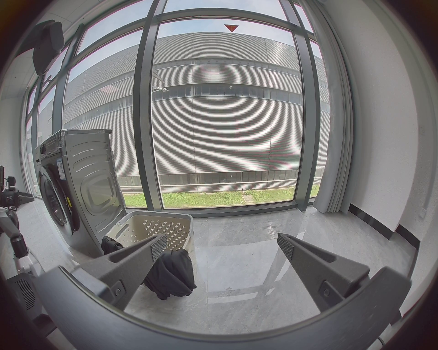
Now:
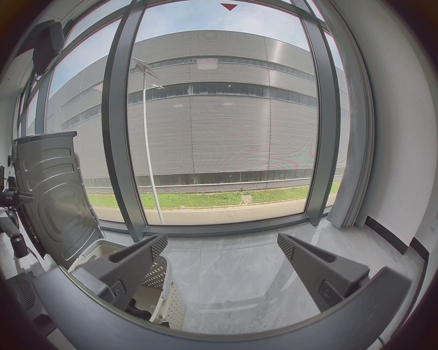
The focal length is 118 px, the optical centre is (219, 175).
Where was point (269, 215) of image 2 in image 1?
[263, 202]
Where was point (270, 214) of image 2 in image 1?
[264, 201]
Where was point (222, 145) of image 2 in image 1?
[226, 144]
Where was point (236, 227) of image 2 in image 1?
[236, 210]
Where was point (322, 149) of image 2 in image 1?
[306, 147]
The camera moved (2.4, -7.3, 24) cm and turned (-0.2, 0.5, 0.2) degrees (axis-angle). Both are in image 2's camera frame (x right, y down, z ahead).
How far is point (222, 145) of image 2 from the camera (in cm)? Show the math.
In image 1: (226, 144)
Lens distortion: small
With the camera's turn undone = (226, 144) rotated by (0.2, -0.5, -0.2) degrees = (225, 144)
Disparity in x = 225 - 222 = 3 px, too small to triangulate
Depth ~ 72.0 cm
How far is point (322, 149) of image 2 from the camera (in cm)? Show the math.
In image 1: (306, 147)
Lens distortion: too large to triangulate
Depth ~ 71.8 cm
